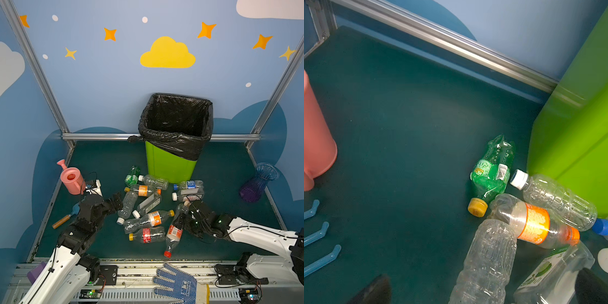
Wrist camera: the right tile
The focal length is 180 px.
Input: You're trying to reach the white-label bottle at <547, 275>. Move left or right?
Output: right
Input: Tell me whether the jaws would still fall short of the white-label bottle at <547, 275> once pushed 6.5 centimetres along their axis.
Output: yes
